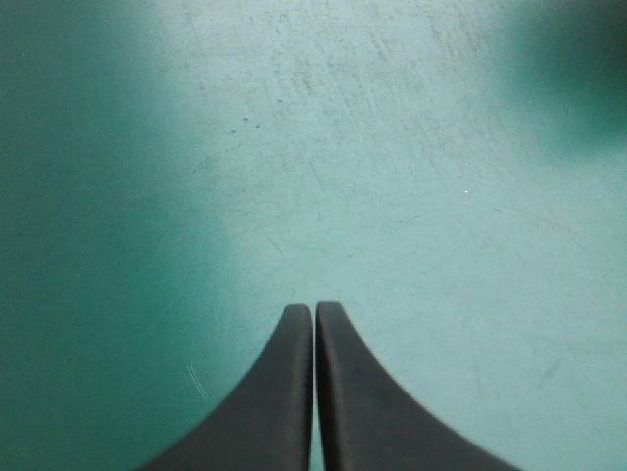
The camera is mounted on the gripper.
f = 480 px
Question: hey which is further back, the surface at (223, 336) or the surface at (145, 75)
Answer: surface at (145, 75)

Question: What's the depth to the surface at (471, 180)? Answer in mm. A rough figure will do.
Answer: 302

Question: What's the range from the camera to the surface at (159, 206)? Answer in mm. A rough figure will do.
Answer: 290

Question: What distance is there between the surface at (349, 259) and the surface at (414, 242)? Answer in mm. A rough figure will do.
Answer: 40

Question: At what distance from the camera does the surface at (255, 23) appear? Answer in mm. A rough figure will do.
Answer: 365

